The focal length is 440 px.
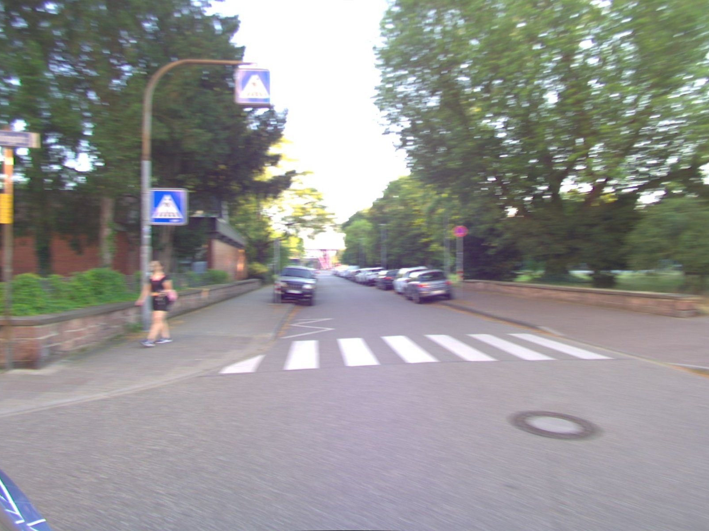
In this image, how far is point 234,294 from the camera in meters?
22.3

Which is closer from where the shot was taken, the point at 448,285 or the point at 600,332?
the point at 600,332

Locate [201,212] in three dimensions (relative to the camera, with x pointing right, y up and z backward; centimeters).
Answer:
(-691, 232, -1987)

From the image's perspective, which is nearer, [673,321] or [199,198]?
[673,321]

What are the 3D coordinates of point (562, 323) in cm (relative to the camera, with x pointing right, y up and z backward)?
(533, -144, -1136)

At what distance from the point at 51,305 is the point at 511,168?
53.4ft

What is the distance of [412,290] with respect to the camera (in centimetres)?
2016

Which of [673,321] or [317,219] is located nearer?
[673,321]

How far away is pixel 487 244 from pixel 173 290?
23.7m

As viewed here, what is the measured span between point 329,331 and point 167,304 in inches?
164

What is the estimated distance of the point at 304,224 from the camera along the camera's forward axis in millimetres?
48188

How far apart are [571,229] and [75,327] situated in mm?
17462

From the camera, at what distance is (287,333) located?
1129 cm

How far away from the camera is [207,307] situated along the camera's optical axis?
16553 millimetres

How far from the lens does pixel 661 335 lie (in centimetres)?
917

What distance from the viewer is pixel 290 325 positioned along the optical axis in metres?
13.1

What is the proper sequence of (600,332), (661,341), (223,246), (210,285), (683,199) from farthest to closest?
1. (223,246)
2. (210,285)
3. (683,199)
4. (600,332)
5. (661,341)

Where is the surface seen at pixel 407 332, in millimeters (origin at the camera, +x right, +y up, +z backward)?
(1269, -1557, -10595)

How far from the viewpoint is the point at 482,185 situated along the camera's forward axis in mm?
19794

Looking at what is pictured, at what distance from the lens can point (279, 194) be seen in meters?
19.7

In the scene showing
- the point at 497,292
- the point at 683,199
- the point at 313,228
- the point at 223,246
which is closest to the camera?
the point at 683,199

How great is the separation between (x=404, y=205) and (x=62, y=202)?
37952 millimetres

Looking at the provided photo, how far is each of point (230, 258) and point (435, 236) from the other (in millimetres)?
17815
